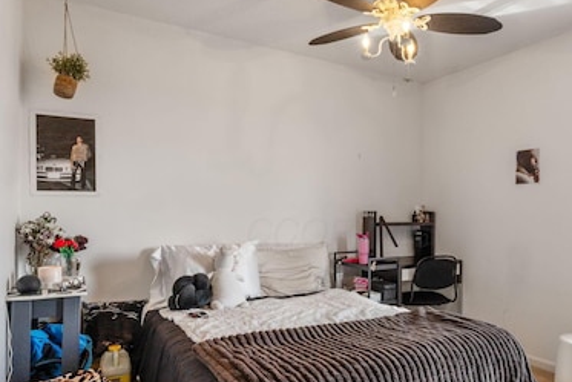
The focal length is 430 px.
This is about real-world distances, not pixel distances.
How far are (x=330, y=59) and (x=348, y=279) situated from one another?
6.94 ft

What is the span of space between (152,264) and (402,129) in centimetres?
287

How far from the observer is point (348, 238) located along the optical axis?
13.8 ft

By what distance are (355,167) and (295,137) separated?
0.72 meters

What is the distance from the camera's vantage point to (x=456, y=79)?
4.26 m

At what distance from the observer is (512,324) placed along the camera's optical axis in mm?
3506

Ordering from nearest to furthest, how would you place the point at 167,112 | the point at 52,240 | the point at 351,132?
1. the point at 52,240
2. the point at 167,112
3. the point at 351,132

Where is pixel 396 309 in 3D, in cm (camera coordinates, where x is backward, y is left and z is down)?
(-266, -73, 77)

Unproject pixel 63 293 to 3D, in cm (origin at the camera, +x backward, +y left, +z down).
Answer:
(-258, 124, 60)

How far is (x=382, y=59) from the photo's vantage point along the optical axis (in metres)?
4.11

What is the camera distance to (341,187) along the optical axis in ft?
13.8

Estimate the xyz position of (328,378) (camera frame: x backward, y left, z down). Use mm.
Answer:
(-1607, -173, 735)

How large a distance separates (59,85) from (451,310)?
3.76 meters

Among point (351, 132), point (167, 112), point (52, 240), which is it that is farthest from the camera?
point (351, 132)

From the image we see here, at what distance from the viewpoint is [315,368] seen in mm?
1662

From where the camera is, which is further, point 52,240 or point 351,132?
point 351,132

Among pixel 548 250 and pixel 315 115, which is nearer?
pixel 548 250

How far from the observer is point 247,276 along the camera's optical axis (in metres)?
3.23

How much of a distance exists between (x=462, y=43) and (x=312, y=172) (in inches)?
67.6

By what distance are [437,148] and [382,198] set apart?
81cm

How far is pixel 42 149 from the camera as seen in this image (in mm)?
3176

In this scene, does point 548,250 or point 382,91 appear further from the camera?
point 382,91

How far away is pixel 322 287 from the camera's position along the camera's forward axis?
3563mm
